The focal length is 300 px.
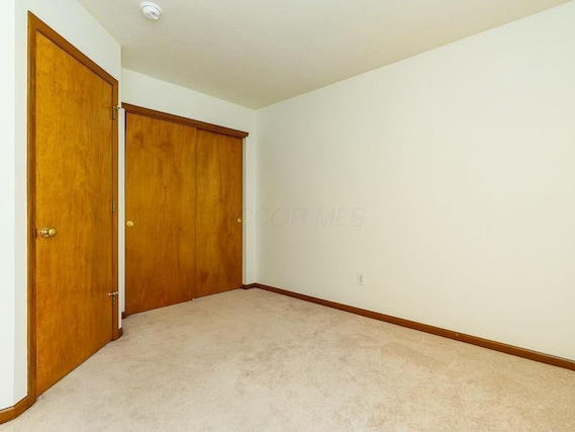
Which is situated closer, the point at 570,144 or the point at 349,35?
the point at 570,144

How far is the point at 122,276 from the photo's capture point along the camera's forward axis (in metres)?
3.03

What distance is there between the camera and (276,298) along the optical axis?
375 centimetres

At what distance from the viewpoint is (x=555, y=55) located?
6.66 feet

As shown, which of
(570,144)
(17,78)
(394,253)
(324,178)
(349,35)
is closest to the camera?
(17,78)

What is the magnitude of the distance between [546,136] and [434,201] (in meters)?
0.89

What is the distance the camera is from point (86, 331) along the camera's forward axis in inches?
86.8

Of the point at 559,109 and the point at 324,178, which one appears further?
the point at 324,178

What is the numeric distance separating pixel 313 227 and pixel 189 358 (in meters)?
1.96

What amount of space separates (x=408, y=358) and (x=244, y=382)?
1187mm

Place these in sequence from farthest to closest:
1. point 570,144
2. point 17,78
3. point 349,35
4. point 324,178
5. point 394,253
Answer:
point 324,178
point 394,253
point 349,35
point 570,144
point 17,78

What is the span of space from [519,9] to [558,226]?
153 centimetres

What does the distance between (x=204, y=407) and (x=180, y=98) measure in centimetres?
314

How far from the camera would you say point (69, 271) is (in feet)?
6.70

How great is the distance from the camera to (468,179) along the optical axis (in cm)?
242

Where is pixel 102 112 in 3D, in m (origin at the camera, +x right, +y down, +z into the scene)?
(-1.41, -0.79, 2.38)

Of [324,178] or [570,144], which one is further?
[324,178]

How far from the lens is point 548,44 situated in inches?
80.8

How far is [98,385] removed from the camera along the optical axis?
1889 millimetres

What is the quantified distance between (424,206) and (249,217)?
242 centimetres

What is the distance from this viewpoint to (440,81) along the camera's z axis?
2.57m

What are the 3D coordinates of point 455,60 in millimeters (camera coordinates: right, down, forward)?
(1409, -1304, 2485)

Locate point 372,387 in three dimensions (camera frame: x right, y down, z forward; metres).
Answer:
(0.51, 1.04, 1.81)
